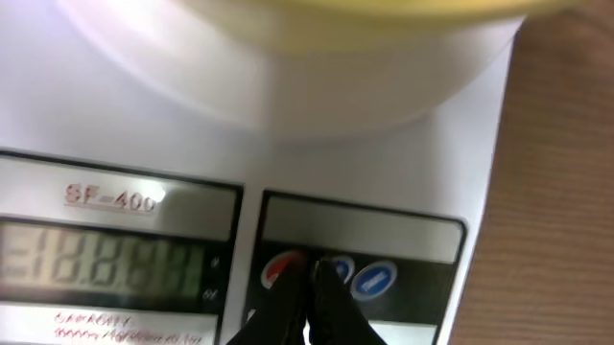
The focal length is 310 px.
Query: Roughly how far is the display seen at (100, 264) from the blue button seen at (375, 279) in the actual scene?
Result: My estimate is 3.1 inches.
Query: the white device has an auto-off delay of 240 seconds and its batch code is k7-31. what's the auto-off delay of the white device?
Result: 240 seconds
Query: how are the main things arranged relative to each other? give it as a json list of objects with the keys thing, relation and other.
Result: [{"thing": "scale", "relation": "on", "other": "brown surface"}, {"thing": "button panel", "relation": "next to", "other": "lcd"}, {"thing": "round platform", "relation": "under", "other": "yellow curved object"}]
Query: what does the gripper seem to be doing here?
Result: pressing a button on the scale
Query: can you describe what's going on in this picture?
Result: a white digital scale sits on a brown surface, with an lcd and a row of coloured buttons on its front panel. something yellow and curved is at the top of the view, over the round platform. the dark tips of a gripper reach in from the bottom, right by the buttons.
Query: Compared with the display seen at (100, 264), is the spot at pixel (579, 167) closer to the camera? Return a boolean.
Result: false
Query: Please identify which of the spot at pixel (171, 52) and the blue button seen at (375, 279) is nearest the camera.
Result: The spot at pixel (171, 52).
